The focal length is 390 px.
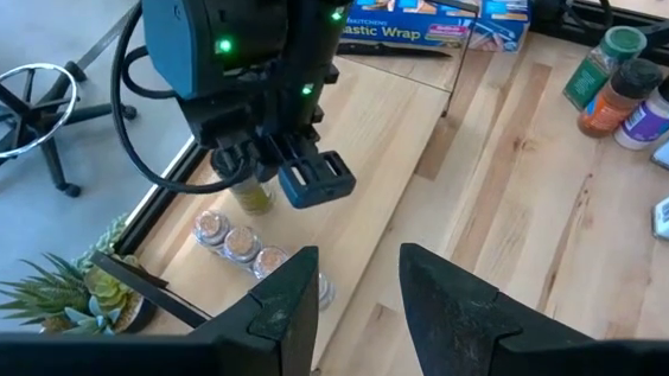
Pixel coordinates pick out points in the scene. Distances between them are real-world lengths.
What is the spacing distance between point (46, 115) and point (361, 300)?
1.637 m

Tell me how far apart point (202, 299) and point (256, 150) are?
0.228 meters

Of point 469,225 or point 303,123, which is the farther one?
point 469,225

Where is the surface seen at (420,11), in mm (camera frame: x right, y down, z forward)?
(131, -271, 596)

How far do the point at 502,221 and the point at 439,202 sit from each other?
3.20 inches

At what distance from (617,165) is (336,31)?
47.0 cm

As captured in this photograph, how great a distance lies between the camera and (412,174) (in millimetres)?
534

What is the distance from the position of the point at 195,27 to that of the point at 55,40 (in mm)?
2273

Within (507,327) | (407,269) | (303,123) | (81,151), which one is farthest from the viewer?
(81,151)

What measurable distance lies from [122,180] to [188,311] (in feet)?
4.609

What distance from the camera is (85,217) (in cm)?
142.4

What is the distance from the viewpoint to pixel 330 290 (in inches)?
15.93

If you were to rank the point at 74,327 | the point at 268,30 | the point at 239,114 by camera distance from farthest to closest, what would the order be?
the point at 74,327
the point at 239,114
the point at 268,30

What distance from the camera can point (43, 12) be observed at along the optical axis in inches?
78.79

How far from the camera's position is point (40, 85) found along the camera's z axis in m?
1.625

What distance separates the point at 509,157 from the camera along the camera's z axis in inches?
21.16

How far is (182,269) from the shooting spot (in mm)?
449

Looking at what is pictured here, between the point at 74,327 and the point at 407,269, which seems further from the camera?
the point at 74,327

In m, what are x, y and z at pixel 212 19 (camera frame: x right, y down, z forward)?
(-0.061, -0.084, 0.191)

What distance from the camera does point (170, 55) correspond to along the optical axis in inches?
8.35

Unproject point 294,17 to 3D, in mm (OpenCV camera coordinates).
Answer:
(-24, -103, 233)

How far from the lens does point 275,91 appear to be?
0.272 meters

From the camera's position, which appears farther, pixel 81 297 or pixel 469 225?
pixel 469 225
